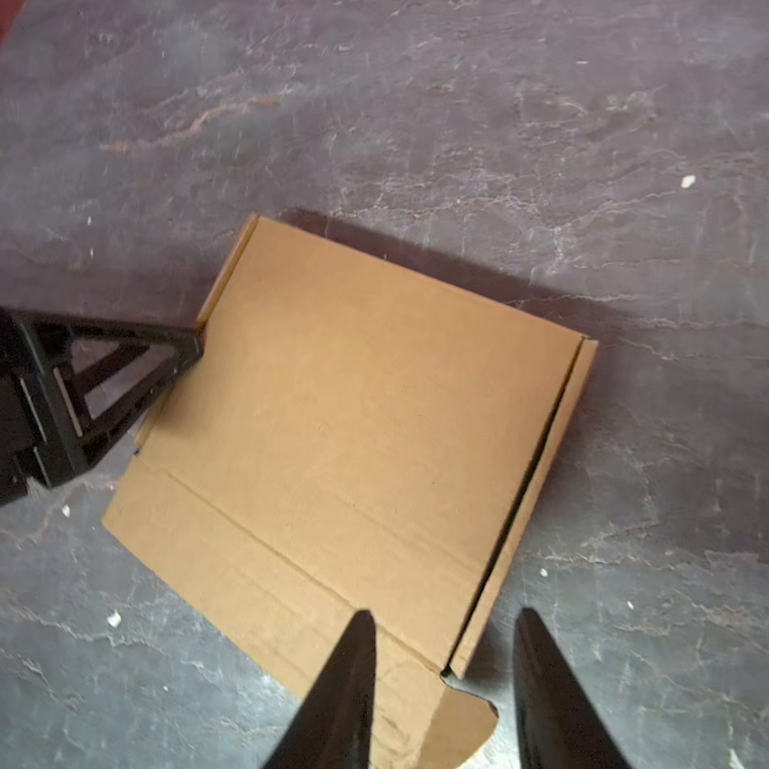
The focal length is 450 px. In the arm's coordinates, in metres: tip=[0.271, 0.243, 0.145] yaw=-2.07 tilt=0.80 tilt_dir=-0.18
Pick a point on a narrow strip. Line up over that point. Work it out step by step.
Narrow strip: pixel (539, 489)
Spot straight below the gripper: (503, 581)
Error right in the image ~ 0.015 m
Error up in the image ~ 0.032 m
Image right, in the arm's axes = (cos(yaw), sin(yaw)) = (cos(-2.07), sin(-2.07)) = (-0.479, -0.878)
Image up, in the arm's axes = (-sin(yaw), cos(yaw)) = (0.878, -0.479)
Move = error right * image right + error up * image up = 0.015 * (-0.479, -0.878) + 0.032 * (0.878, -0.479) = (0.021, -0.028) m
New position = tip + move = (0.271, 0.243) + (0.021, -0.028) = (0.292, 0.215) m
Length of the move = sqrt(0.021**2 + (-0.028)**2) = 0.035 m
Lined up before the move (within 0.02 m)? 0.035 >= 0.02, so no
